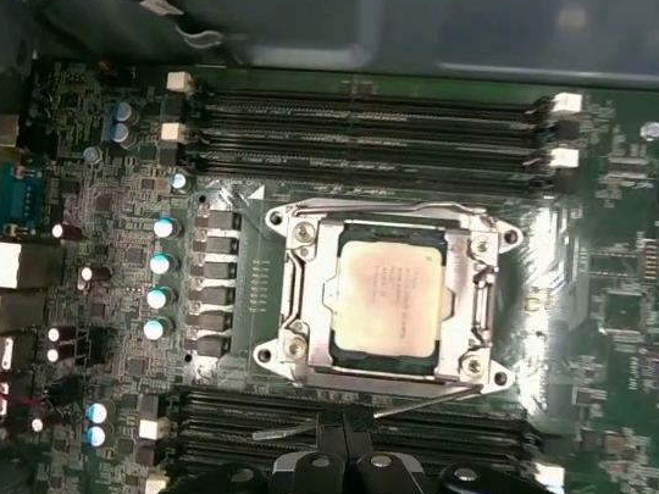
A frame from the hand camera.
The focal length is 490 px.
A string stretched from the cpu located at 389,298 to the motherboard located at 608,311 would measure 3 inches.
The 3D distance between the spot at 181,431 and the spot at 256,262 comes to 3 inches.
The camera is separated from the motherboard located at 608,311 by 8 inches.
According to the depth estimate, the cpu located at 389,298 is 7 inches from the camera.
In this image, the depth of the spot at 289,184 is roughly 8 inches.
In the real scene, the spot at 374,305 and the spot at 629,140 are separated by 5 inches, point to point.
